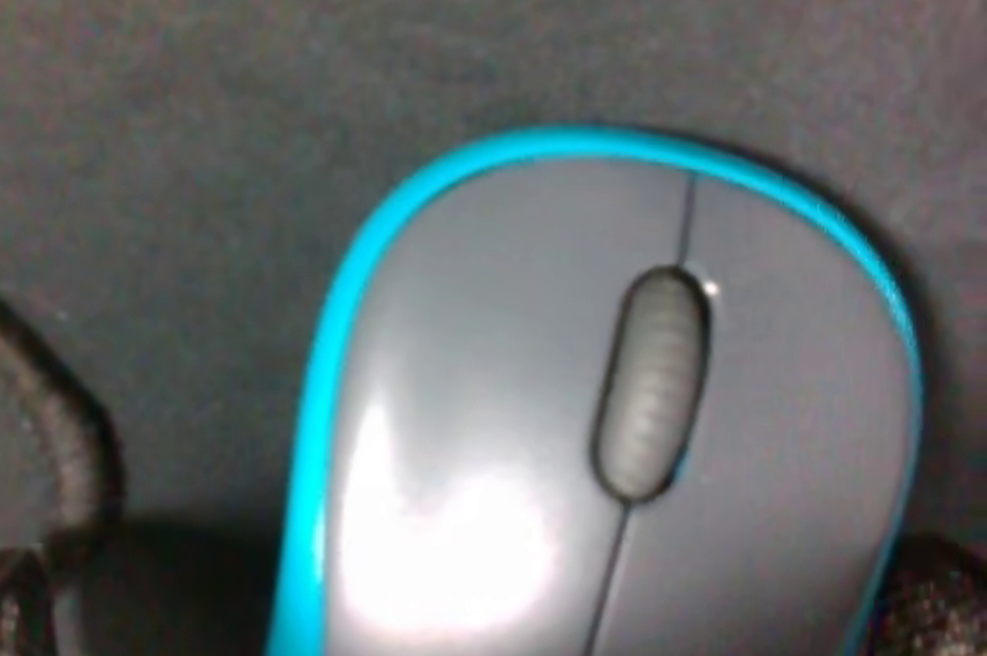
<question>What left-right shift would put the TCP in line with the mouse? Use centimeters.</question>
<answer>right: 1.3</answer>
